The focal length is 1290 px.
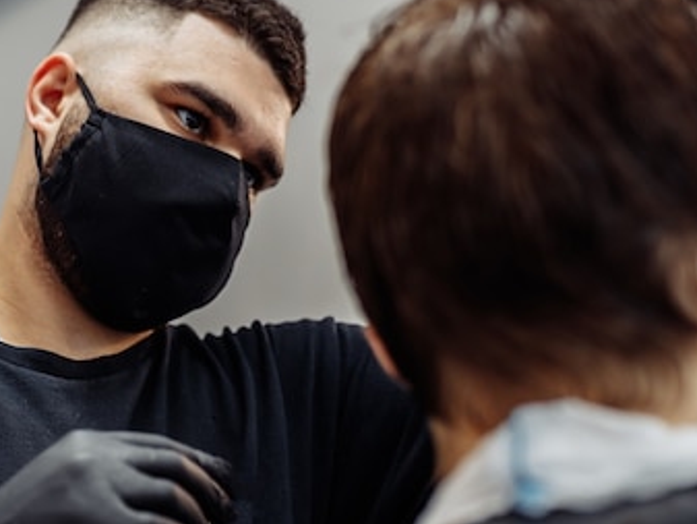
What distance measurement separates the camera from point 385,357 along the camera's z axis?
108 cm

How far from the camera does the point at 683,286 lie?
0.89m

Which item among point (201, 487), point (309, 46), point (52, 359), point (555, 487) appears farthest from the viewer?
point (309, 46)

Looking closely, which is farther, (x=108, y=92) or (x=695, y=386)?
(x=108, y=92)

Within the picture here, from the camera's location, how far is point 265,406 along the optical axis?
1.80 meters

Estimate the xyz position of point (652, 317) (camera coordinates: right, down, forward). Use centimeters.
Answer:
(21, 4, 89)

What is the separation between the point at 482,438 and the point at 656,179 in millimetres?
226

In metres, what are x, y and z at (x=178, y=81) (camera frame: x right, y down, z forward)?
(-0.24, -0.25, 1.80)

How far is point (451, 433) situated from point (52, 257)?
93cm

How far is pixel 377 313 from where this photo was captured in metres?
1.03

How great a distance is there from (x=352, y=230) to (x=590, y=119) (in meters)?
0.21

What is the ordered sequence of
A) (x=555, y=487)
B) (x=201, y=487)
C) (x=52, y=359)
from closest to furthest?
1. (x=555, y=487)
2. (x=201, y=487)
3. (x=52, y=359)

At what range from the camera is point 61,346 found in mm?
1766

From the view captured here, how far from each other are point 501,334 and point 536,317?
0.03m

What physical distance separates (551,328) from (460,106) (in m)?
0.17

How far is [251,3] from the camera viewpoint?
1934mm

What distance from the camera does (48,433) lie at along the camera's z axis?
164 cm

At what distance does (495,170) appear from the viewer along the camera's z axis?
896mm

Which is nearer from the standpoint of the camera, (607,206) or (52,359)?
(607,206)

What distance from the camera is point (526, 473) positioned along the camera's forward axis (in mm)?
863

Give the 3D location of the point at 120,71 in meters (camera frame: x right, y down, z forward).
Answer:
(-0.33, -0.27, 1.84)

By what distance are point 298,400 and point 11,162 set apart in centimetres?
167

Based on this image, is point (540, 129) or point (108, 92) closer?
point (540, 129)
